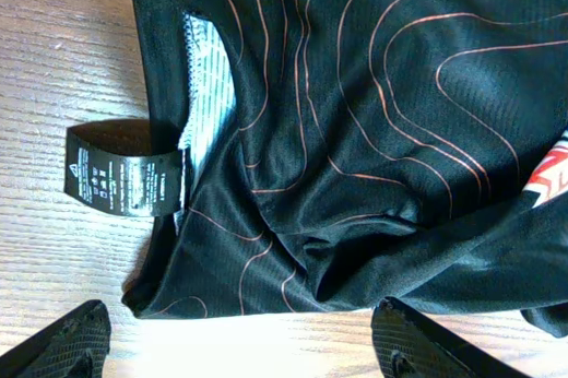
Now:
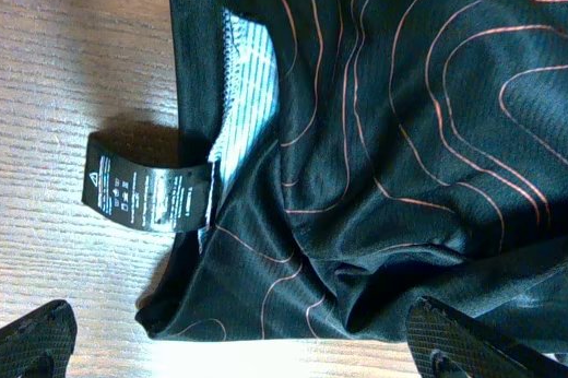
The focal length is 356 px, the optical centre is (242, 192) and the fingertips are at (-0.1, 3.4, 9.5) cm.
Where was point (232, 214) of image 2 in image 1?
[203, 197]
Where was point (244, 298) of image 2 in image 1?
[221, 276]
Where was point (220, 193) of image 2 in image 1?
[192, 179]
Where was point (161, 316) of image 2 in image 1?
[144, 296]
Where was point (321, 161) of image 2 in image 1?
[280, 143]
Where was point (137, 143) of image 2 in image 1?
[113, 133]
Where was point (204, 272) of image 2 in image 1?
[182, 253]
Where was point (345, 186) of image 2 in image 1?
[303, 165]
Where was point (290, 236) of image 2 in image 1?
[258, 214]
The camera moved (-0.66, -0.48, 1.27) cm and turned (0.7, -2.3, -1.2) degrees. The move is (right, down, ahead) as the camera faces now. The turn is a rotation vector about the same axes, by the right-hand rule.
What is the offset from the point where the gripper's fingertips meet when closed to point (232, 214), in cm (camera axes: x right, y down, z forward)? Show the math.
In image 1: (203, 197)
Lens distortion: small
Corrected for the turn = (203, 197) rotated by (-0.7, 2.3, 1.2) degrees = (217, 201)
Parallax in x = 217 − 232 = -15 px
Pixels from centre = 217 − 242 = -25 px
Depth = (focal length × move right − pixels from centre × move ahead) ÷ parallax = (356 × (-0.66) − (-25) × 1.27) ÷ (-15) = (-234.96 − (-31.75)) ÷ (-15) = -203.21 ÷ (-15) = 13.5 cm
Right of the camera = (x − centre x) × depth ÷ focal length = (232 − 242) × 13.5 ÷ 356 = -0.4 cm
Down from the camera = (y − centre y) × depth ÷ focal length = (214 − 192) × 13.5 ÷ 356 = 0.8 cm
From the fingertips = (right, down, depth) − fingertips = (-0.4, 0.8, 13.5) − (-0.1, 3.4, 9.5) = (-0.3, -2.6, 4.0) cm
Between the fingers? no
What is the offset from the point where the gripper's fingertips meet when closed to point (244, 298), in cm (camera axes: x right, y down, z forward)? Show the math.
In image 1: (221, 276)
Lens distortion: small
Corrected for the turn = (221, 276) rotated by (-0.7, 2.3, 1.2) degrees = (233, 280)
Parallax in y = 280 − 298 = -18 px
Pixels from centre = 280 − 192 = 88 px
Depth = (focal length × move down − pixels from centre × move ahead) ÷ parallax = (356 × (-0.48) − 88 × 1.27) ÷ (-18) = (-170.88 − 111.76) ÷ (-18) = -282.64 ÷ (-18) = 15.7 cm
Right of the camera = (x − centre x) × depth ÷ focal length = (244 − 242) × 15.7 ÷ 356 = 0.1 cm
Down from the camera = (y − centre y) × depth ÷ focal length = (298 − 192) × 15.7 ÷ 356 = 4.7 cm
From the fingertips = (right, down, depth) − fingertips = (0.1, 4.7, 15.7) − (-0.1, 3.4, 9.5) = (0.2, 1.3, 6.2) cm
Between the fingers? no
